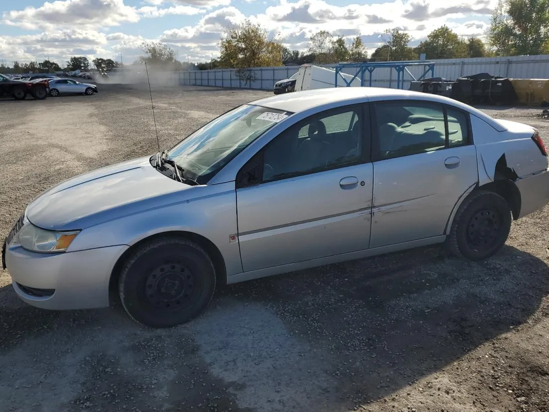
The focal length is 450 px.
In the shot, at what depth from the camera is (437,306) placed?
12.1 feet

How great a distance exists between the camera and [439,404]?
8.69 ft

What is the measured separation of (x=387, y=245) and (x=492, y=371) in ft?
4.45

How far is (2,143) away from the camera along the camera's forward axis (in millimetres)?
12217

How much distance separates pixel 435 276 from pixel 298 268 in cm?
136

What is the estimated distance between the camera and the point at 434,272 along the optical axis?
4.24m

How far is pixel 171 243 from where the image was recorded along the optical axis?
325 cm

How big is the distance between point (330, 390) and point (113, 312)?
1913 mm

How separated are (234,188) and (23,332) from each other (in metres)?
1.93

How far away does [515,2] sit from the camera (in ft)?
164

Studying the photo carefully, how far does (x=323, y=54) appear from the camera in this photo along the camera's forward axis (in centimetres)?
7350

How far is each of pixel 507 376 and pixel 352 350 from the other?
0.97 metres

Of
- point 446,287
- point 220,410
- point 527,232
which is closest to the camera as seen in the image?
point 220,410

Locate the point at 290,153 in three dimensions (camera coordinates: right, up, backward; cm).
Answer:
(12, 42, -359)

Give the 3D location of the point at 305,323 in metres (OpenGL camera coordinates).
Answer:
(0.24, -0.90, -3.47)

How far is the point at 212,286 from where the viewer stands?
3.46 m

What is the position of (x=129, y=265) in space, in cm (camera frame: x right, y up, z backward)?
(-102, -42, -318)

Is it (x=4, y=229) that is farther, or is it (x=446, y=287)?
(x=4, y=229)

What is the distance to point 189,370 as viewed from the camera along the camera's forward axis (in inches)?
117

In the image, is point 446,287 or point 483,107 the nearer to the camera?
point 446,287

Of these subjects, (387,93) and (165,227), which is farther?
(387,93)

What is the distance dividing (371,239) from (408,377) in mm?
1276

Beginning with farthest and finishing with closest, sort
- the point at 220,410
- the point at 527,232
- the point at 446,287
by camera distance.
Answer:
the point at 527,232 → the point at 446,287 → the point at 220,410
